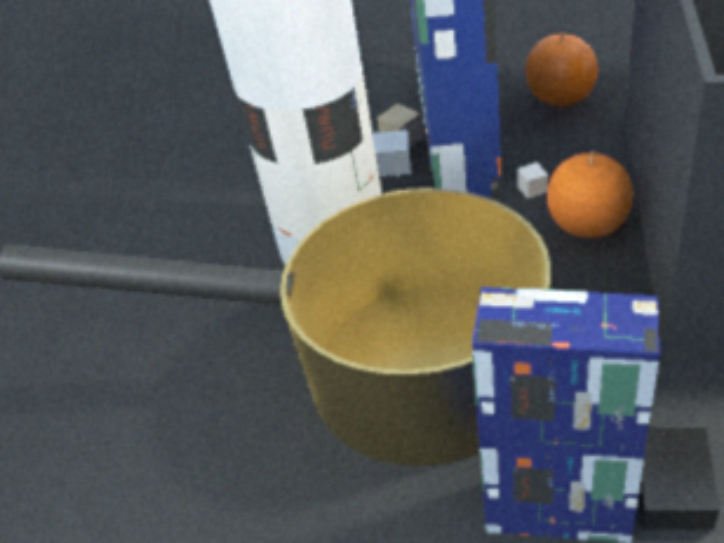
Operator: Check whether the distance from the camera to the block at (678, 483) exceeds 0.82 m. True or false?
Robot: false
Operator: Is the pot at (360, 309) farther from the camera than the surface at (537, 508)? True or false?
Robot: true
Operator: camera distance: the box at (562, 410) less than the surface at (264, 17)? True or false?
Robot: true
